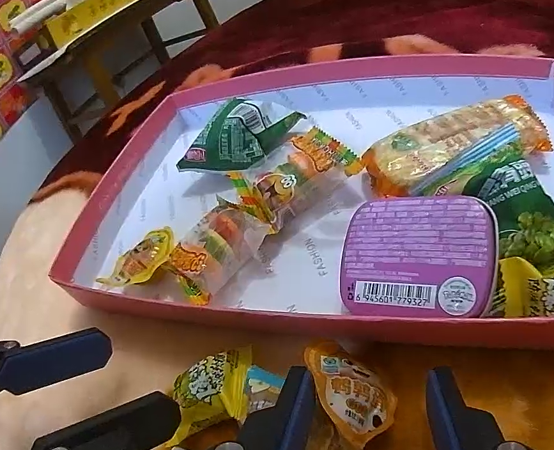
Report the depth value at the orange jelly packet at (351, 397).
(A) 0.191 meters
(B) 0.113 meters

B

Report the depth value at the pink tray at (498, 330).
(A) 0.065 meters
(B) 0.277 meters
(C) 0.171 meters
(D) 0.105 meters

D

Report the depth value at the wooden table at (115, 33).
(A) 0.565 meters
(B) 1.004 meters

B

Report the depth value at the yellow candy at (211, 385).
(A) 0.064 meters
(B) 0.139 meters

B

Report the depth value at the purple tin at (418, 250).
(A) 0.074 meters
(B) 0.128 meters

B

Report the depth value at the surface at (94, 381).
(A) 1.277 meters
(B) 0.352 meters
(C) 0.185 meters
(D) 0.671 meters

C

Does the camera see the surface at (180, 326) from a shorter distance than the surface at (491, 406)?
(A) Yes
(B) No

B

